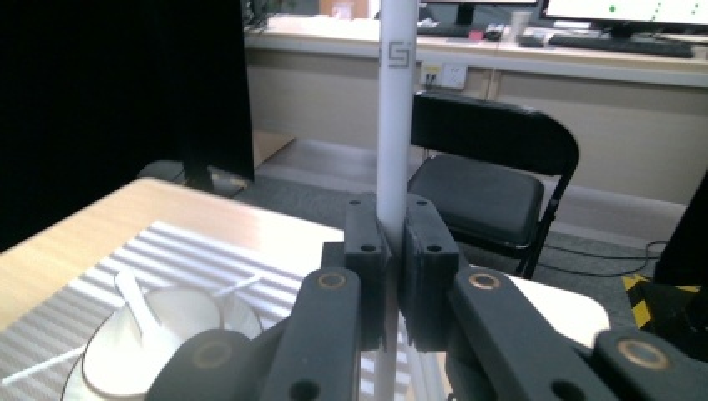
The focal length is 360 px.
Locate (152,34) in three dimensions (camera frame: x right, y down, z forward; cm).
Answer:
(-78.9, -65.0, 141.9)

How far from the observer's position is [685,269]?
42.73 inches

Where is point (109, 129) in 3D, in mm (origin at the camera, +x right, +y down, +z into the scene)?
(-1008, -288, 1489)

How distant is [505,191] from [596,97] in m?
0.551

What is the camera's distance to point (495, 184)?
1110 mm

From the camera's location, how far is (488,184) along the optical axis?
43.71 inches

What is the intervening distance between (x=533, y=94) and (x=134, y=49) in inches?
63.02

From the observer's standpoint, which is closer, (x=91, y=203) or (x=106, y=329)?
(x=106, y=329)

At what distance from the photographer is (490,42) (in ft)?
4.483

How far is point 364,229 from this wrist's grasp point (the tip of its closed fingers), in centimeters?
2.6

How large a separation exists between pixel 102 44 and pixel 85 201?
2.058ft

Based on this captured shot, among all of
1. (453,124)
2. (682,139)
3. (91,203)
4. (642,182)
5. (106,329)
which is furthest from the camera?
(91,203)

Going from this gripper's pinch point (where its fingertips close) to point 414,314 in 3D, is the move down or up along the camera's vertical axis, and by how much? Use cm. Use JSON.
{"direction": "down", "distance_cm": 2.0}

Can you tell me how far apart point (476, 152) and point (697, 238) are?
736 millimetres

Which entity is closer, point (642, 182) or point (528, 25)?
point (642, 182)

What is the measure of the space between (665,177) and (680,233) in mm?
397

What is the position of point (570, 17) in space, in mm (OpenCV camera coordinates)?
(857, -717, 1420)

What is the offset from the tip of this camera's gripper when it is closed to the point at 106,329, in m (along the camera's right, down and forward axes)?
(-0.240, 0.116, 0.225)

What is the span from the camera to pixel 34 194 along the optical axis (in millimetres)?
1290

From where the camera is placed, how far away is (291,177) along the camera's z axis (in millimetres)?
2017

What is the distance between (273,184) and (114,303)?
5.003 ft

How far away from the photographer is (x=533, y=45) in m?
1.343

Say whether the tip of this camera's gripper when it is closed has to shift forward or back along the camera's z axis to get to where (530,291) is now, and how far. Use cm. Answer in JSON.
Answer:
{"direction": "forward", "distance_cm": 34.8}

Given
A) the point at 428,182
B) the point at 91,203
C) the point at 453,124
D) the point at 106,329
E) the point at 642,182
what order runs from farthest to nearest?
the point at 91,203 > the point at 642,182 > the point at 428,182 > the point at 453,124 > the point at 106,329

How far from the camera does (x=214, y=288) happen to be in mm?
470

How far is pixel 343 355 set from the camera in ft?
0.175

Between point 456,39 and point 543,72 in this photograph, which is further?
point 456,39
